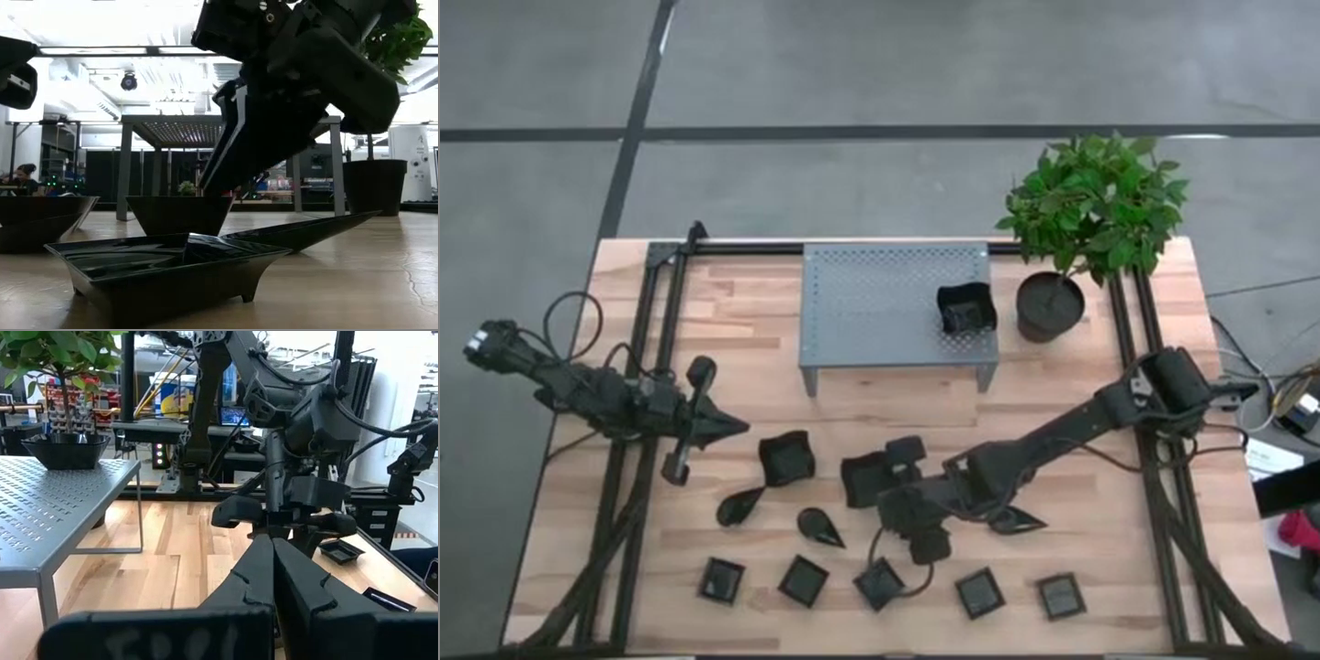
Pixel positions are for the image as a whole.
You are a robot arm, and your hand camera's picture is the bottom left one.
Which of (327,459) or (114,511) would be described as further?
(114,511)

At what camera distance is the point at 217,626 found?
0.118ft

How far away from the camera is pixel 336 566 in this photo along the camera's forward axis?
19.50 inches

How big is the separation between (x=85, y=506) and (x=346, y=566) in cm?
42.0

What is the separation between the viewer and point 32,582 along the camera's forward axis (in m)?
0.188

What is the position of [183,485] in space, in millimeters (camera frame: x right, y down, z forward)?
(-92, -25, 806)

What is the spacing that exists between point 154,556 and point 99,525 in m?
0.181

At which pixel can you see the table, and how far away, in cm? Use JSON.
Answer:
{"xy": [168, 578], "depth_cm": 46.9}

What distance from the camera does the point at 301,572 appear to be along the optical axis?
7.5 cm

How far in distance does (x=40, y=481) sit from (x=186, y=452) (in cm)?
41.6

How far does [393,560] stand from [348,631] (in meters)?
0.558

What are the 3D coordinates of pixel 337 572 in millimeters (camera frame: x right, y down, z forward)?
(199, 130, 478)

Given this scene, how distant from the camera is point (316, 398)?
29.9 centimetres

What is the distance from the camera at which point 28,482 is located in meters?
0.355

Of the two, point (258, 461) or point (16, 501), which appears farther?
point (258, 461)

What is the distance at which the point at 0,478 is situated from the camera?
0.366 m

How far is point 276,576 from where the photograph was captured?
3.35 inches
